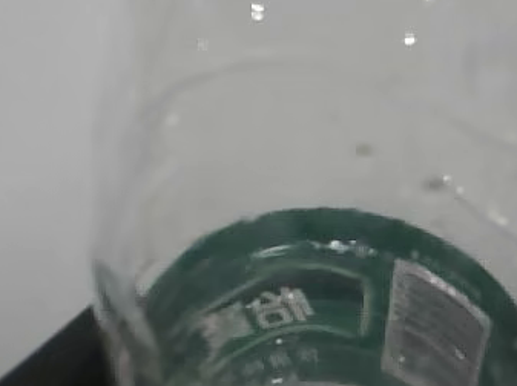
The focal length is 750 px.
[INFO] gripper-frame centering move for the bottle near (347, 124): right 1.1 cm, down 3.4 cm
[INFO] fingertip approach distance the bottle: 16.7 cm
